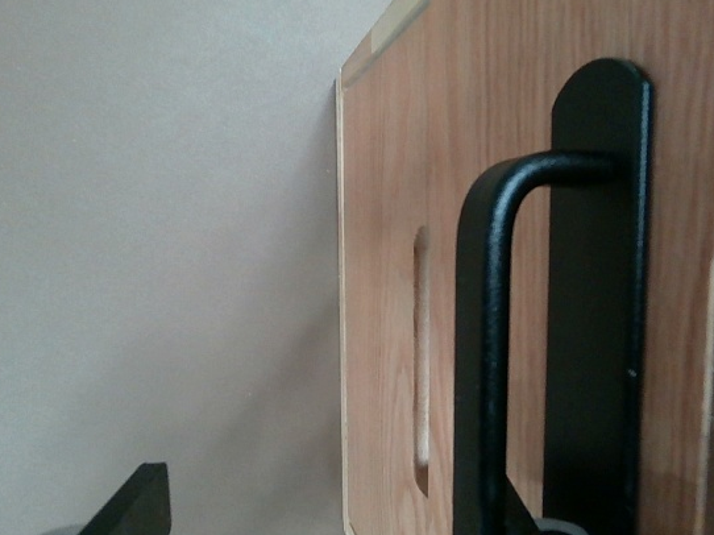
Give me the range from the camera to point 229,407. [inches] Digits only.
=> 13.7
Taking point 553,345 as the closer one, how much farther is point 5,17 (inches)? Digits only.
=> 6.6
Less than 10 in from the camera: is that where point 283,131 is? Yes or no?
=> No.
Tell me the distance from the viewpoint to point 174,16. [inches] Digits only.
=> 12.7
